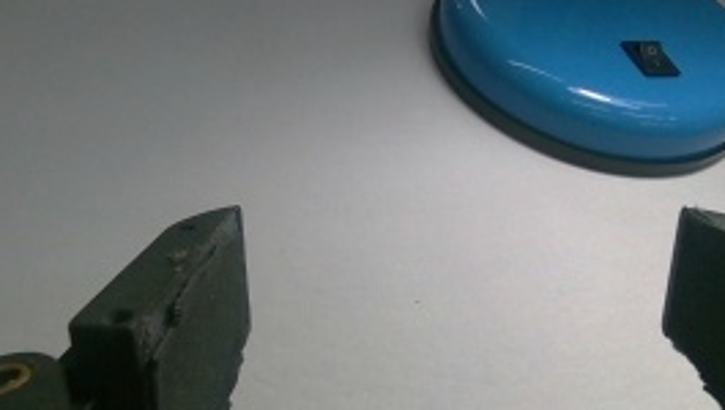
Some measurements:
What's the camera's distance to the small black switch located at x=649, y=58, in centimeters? It's roughly 22.4 centimeters from the lens.
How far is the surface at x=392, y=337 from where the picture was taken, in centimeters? About 16.3 centimeters from the camera.
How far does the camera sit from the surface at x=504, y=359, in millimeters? Looks like 162 millimeters.
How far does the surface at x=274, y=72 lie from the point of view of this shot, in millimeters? Its depth is about 232 millimeters.
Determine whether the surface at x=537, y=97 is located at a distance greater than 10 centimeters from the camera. yes
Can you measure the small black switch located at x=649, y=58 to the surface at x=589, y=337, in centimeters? It's about 11.8 centimeters.
